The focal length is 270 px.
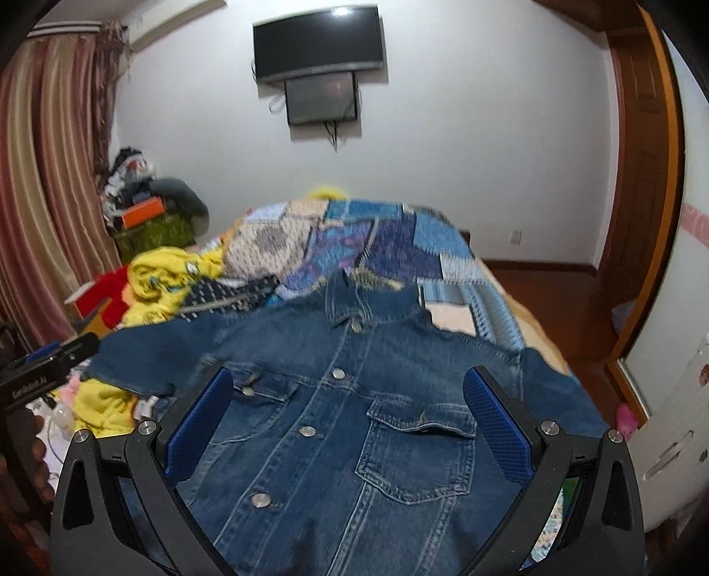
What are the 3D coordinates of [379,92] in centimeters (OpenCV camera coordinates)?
(19.1, -111.5, 121.8)

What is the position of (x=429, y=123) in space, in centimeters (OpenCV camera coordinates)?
(47.5, -96.2, 128.3)

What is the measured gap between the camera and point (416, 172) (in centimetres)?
145.6

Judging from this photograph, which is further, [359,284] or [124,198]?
[124,198]

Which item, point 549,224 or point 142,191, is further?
point 549,224

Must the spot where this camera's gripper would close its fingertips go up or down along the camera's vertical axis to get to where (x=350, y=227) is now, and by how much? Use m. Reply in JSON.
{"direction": "up", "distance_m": 0.228}

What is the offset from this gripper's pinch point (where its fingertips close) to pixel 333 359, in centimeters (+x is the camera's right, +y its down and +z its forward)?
(-1.8, 5.9, 26.1)

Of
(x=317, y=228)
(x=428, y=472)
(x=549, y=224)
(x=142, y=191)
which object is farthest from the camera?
(x=549, y=224)

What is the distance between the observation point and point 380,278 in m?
0.622

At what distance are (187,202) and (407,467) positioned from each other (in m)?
1.858

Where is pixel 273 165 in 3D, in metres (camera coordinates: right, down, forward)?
(-0.441, -0.778, 1.506)

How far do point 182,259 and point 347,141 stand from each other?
46.39 inches

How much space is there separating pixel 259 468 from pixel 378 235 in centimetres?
62.5

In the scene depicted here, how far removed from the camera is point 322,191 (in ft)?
5.150

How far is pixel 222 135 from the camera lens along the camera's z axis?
1.403 meters

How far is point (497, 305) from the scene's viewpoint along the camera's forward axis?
487 mm

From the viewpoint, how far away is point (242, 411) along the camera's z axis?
309 mm

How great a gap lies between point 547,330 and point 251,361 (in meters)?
1.441

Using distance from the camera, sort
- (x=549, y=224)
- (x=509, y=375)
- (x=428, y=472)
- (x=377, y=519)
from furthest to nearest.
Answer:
(x=549, y=224) > (x=509, y=375) > (x=428, y=472) > (x=377, y=519)

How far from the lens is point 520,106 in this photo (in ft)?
3.629

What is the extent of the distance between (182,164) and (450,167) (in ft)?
5.797

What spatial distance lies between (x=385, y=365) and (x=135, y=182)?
178.3cm

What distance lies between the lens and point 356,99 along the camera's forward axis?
1204 millimetres

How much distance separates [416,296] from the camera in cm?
47.6

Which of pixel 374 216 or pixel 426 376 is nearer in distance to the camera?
pixel 426 376

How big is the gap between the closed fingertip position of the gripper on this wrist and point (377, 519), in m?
0.148

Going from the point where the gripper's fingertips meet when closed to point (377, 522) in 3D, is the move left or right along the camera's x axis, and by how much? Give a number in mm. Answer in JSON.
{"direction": "right", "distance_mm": 24}
